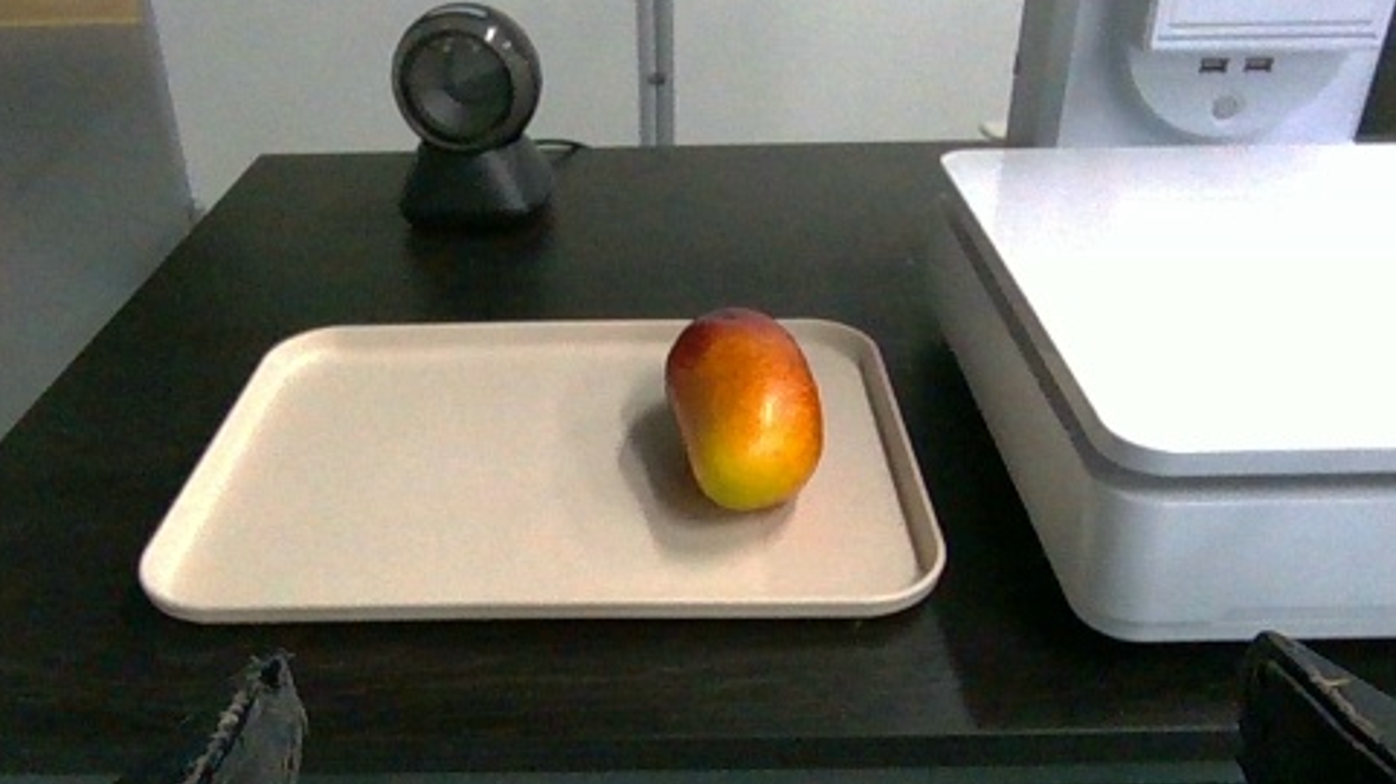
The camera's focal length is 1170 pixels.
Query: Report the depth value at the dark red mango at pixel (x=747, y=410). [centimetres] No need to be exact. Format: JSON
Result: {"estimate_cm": 46}
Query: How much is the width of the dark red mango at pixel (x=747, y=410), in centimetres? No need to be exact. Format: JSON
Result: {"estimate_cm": 6}
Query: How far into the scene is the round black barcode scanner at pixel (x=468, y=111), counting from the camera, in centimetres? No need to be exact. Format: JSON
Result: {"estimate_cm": 73}
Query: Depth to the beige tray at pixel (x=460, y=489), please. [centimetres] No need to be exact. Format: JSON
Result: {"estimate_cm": 50}
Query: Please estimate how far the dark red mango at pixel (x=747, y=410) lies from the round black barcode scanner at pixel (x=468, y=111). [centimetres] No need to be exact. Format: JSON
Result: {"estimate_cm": 36}
